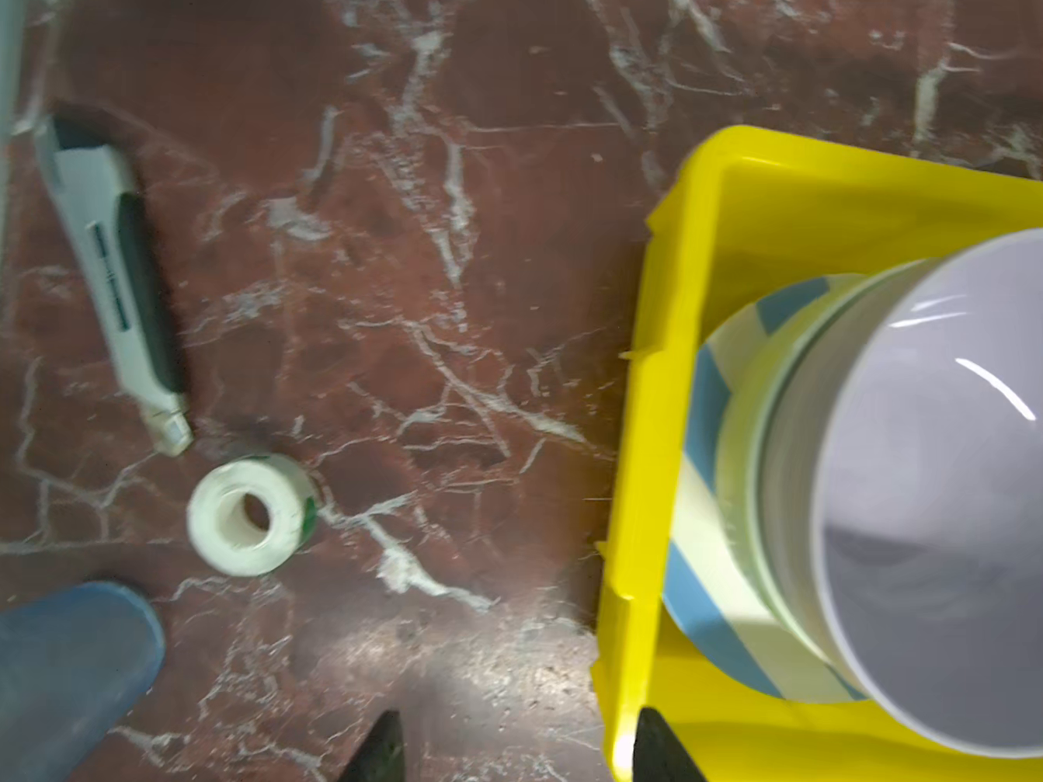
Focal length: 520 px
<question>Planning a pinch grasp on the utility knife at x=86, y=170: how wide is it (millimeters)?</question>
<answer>About 33mm.</answer>
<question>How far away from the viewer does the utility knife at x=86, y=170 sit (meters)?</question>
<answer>About 0.246m.</answer>
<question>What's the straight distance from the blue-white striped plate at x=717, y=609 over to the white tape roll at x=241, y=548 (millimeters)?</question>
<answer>About 240mm.</answer>
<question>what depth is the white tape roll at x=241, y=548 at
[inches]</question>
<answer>About 10.2in.</answer>
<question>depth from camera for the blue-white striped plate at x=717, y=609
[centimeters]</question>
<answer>About 26.6cm.</answer>
